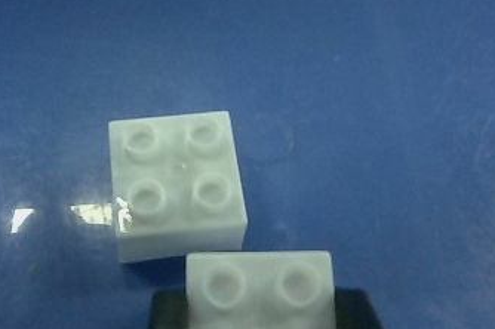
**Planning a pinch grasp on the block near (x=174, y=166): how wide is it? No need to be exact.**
3 cm.

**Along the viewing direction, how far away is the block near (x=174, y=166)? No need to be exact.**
17 cm.

